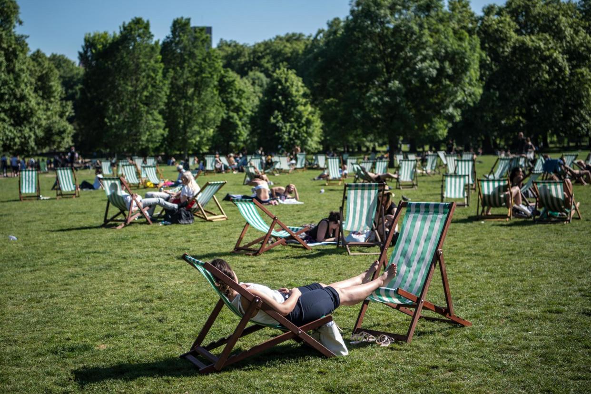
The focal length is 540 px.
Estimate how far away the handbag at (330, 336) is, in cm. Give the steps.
Endpoints: (326, 323), (343, 356)
Actual span ≈ 31.1 cm
Span in pixels = √((343 − 326)² + (356 − 323)²) = 37 px
Depth = focal length × actual span / span in pixels = 540 × 31.1 / 37 = 453.9 cm
